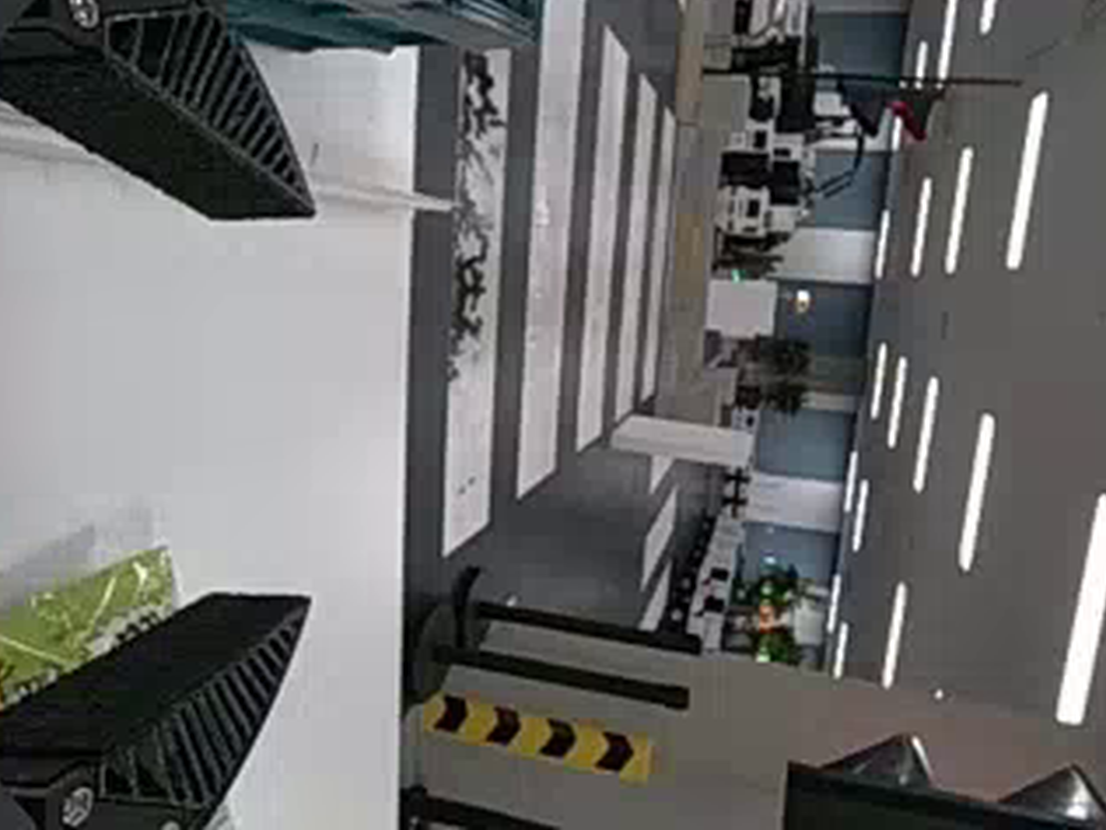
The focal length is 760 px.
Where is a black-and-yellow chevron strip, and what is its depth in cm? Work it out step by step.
Pixel: (579, 747)
Opposite edges: (423, 713), (649, 762)
Size in the image = √((649 − 423)² + (762 − 713)²) = 231 px
Real size ≈ 76.3 cm
Depth = focal length × real size / size in the image = 760 × 76.3 / 231 = 251.0 cm
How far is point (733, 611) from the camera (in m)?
10.608
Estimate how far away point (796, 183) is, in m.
9.246
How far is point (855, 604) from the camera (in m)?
11.204
